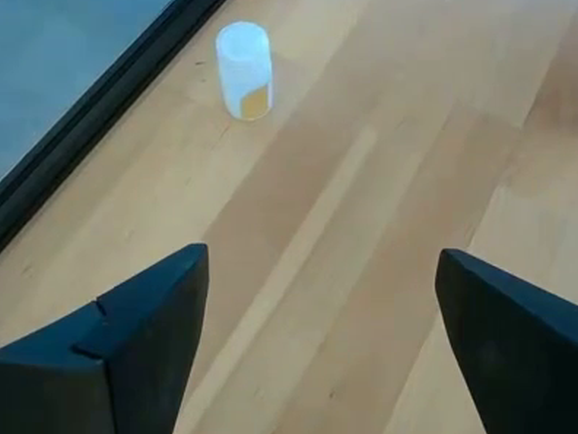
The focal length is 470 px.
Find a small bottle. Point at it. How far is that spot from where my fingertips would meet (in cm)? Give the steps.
Where the fingertips would meet: pixel (325, 269), depth: about 11.0 cm
Small bottle: pixel (244, 70), depth: about 28.1 cm
Ahead = object depth - fingertip depth = 28.1 - 11.0 = 17.1 cm
Right of the fingertips: about -3.2 cm
Down from the fingertips: about -8.8 cm
Straight-line distance = sqrt(ahead^2 + right^2 + down^2) = sqrt(17.1^2 + (-3.2)^2 + (-8.8)^2) = 19.5 cm
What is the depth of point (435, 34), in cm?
36.0
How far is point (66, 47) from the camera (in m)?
1.442
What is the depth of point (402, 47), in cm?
35.4
